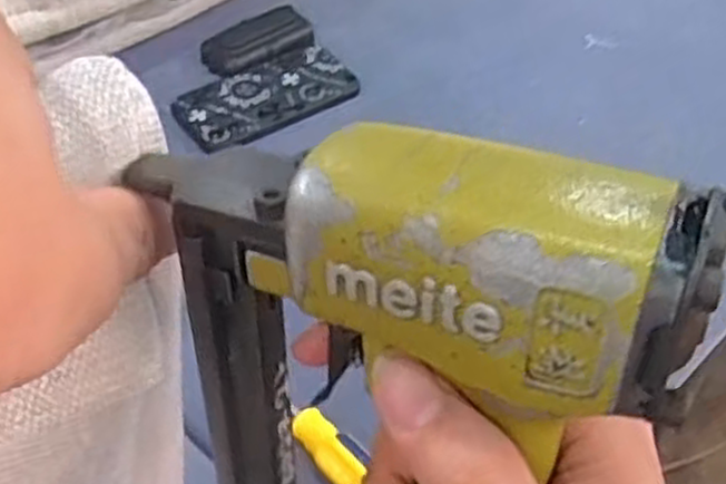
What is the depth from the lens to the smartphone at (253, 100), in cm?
81.1
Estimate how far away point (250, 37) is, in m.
0.824
